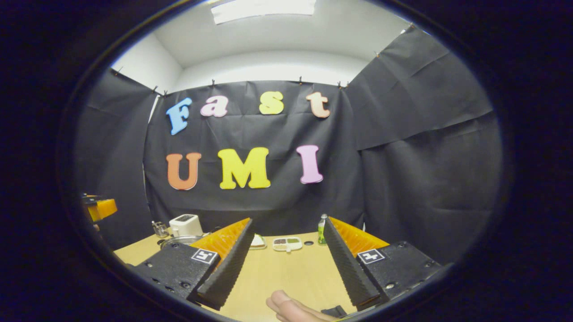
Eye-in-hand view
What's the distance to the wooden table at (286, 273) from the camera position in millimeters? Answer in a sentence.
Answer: The camera depth at the wooden table at (286, 273) is 422 millimetres.
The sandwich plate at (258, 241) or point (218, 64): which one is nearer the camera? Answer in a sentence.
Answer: Between the sandwich plate at (258, 241) and point (218, 64), the one more in the foreground is the sandwich plate at (258, 241).
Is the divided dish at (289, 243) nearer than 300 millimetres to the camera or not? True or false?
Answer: false
